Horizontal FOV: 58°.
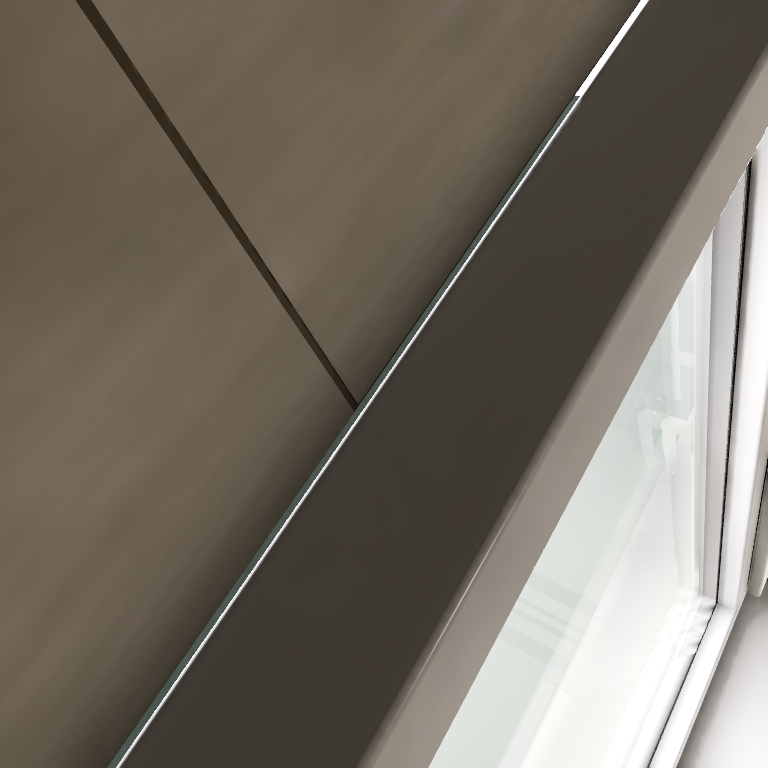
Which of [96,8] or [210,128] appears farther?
[210,128]

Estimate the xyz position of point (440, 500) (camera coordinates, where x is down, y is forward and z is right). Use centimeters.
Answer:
(4.0, 23.8, 1.9)

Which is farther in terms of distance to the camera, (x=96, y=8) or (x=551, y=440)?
(x=551, y=440)

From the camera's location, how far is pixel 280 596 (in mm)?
237

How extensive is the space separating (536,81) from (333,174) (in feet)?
0.442

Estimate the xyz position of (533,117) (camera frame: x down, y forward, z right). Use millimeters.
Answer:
(-120, 315, 67)

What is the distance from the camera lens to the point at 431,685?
0.216 meters

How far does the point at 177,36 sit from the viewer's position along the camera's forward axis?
0.557ft

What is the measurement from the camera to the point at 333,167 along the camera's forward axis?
0.736 feet

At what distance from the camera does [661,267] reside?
10.94 inches

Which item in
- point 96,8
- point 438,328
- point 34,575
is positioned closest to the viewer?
point 96,8

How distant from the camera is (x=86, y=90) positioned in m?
0.156

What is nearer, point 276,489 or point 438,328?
point 276,489

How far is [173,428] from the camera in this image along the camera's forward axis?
0.667ft

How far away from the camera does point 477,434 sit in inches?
9.76

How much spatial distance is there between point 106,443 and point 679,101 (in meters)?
0.282

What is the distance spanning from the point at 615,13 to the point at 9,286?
322 mm

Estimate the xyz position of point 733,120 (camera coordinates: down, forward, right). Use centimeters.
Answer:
(-11.3, 29.9, 15.0)

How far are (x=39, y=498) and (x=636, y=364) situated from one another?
0.740ft

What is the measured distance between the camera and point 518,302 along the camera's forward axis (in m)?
0.277

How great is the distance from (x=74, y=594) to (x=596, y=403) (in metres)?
0.187

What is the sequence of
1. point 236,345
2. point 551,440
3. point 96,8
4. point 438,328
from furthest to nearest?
point 438,328
point 551,440
point 236,345
point 96,8

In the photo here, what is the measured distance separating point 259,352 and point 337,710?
0.366ft
